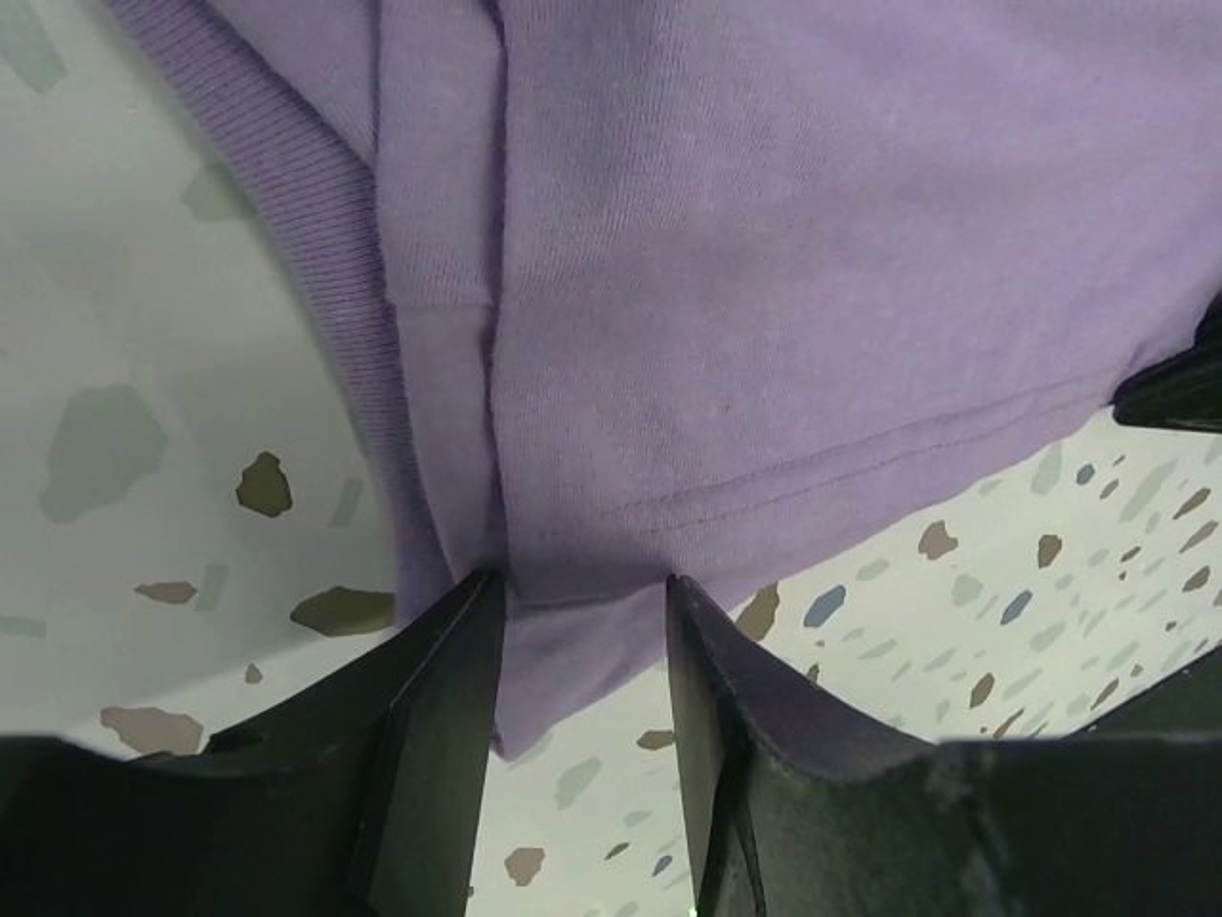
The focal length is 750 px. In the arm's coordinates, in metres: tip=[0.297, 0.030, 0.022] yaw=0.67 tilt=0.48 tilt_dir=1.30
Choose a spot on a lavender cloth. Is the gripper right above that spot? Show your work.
Lavender cloth: at (802, 287)
Going straight down, the gripper lands at: (582, 587)
Error right in the picture ≈ 0.045 m
Error up in the picture ≈ 0.055 m
Picture right, in the arm's axes = (cos(yaw), sin(yaw)) = (cos(0.67), sin(0.67)) = (0.784, 0.621)
Picture up, in the arm's axes = (-sin(yaw), cos(yaw)) = (-0.621, 0.784)
Move = error right × picture right + error up × picture up = 0.045 × (0.784, 0.621) + 0.055 × (-0.621, 0.784) = (0.001, 0.071) m
New position = tip + move = (0.297, 0.030) + (0.001, 0.071) = (0.298, 0.101) m
Length of the move = √(0.001² + 0.071²) = 0.071 m
Lined up (within 0.02 m)? 0.071 ≥ 0.02, so no
